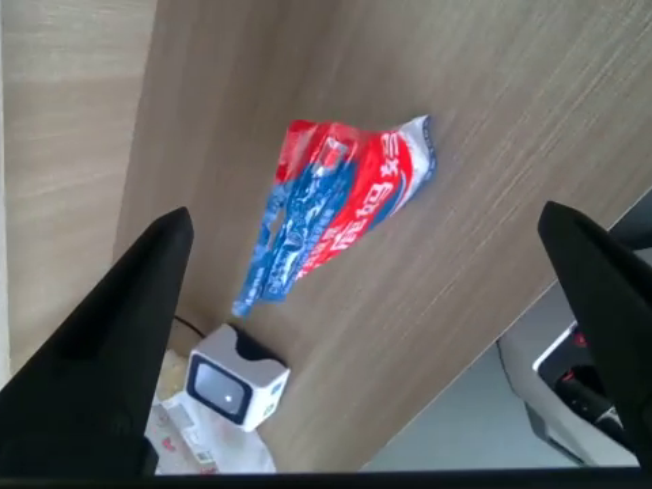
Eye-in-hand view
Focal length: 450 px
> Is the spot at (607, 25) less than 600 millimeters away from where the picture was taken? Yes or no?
Yes.
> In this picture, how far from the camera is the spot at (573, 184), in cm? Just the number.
33.7
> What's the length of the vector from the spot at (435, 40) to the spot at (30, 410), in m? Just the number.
0.364
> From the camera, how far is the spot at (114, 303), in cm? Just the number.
8.8
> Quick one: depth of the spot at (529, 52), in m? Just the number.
0.322
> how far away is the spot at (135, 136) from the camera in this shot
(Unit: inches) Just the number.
22.1
